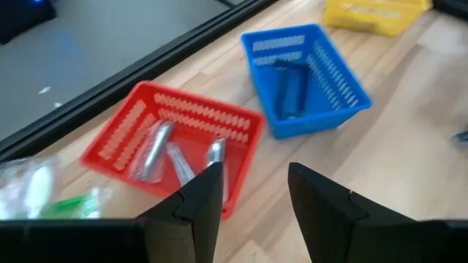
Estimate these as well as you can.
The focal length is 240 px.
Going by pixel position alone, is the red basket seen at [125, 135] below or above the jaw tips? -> above
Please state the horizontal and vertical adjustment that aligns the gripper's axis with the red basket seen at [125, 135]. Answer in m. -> 0.134 to the left, 0.036 down
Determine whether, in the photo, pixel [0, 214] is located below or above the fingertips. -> below
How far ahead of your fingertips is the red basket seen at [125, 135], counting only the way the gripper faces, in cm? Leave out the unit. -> 15.0
